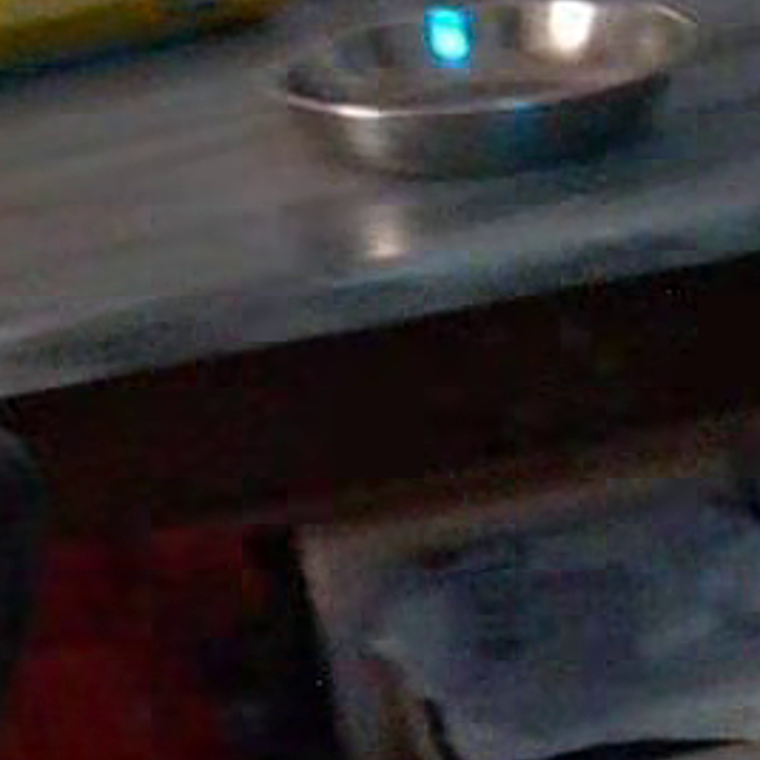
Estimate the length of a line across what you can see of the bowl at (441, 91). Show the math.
Real size ≈ 12.5 cm
Endpoints: (289, 102), (667, 76)
Size in pixels = √((667 − 289)² + (102 − 76)²) = 379 px
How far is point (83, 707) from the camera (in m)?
0.590
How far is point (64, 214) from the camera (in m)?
0.419
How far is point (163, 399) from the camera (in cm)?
33.0
